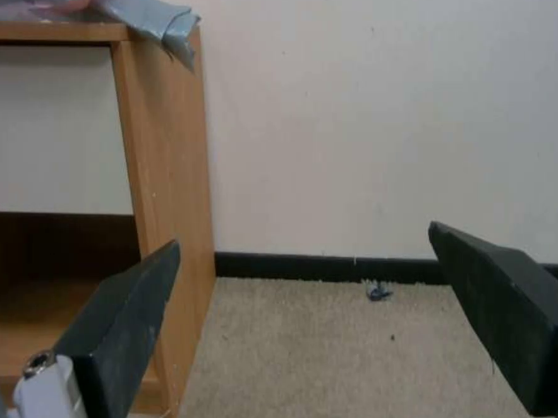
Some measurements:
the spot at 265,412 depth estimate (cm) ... 51
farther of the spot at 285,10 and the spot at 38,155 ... spot at 285,10
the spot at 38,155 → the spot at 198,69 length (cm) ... 31
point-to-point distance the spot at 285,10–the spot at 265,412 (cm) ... 56
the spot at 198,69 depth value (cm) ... 60
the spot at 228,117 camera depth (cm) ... 67
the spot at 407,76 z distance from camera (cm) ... 63
